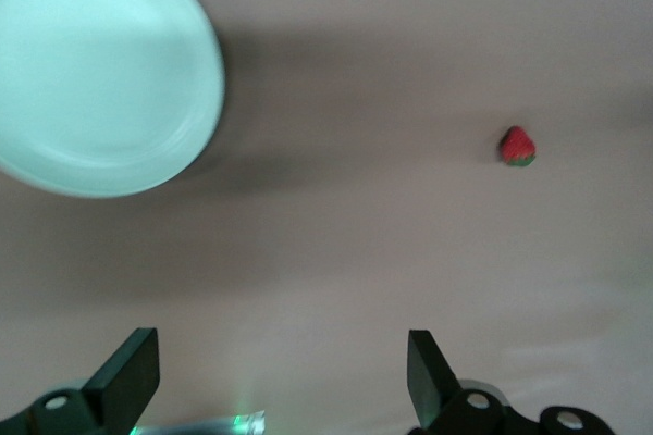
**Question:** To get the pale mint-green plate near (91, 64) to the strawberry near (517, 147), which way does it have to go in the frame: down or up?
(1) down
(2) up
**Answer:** 1

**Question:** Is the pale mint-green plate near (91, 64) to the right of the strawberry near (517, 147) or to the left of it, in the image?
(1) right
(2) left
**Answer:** 2

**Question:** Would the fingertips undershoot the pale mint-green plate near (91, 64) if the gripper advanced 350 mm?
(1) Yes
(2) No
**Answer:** 2

